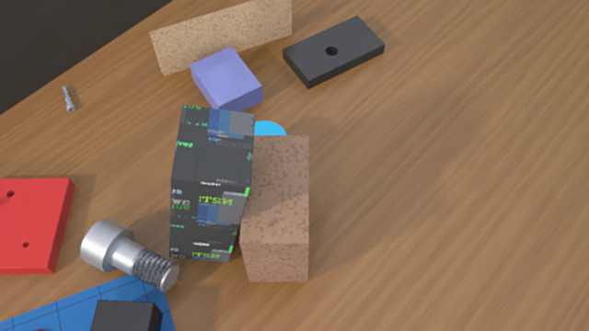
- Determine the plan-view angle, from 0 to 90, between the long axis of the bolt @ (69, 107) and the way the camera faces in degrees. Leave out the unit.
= 25
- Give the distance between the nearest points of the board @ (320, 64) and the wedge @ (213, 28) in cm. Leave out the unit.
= 2.0
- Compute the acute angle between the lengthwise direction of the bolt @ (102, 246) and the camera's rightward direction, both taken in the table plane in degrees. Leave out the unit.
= 27
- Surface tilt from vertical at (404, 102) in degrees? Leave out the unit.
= 90
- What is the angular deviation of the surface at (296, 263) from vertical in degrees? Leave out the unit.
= 0
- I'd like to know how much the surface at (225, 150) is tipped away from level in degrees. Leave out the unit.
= 13
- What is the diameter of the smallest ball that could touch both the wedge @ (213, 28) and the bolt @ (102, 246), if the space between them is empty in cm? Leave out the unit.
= 14.2
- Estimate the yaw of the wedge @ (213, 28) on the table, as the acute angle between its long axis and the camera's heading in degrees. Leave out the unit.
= 67
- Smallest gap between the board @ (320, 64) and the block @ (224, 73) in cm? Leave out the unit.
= 3.7
